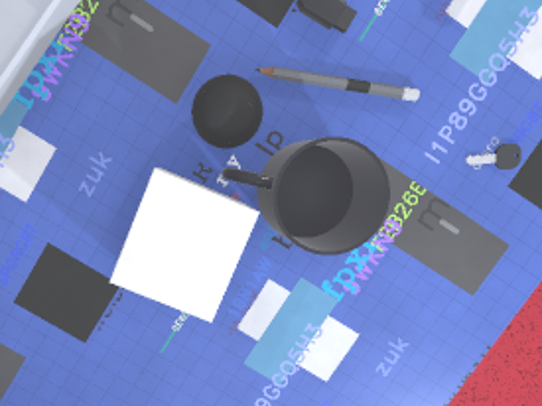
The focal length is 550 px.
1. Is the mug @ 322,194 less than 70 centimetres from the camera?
Yes
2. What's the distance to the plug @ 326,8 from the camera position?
About 46.9 centimetres
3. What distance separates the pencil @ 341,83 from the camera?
About 48.3 centimetres
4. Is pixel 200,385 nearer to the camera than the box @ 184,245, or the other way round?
The box @ 184,245
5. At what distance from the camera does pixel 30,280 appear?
About 45.6 centimetres
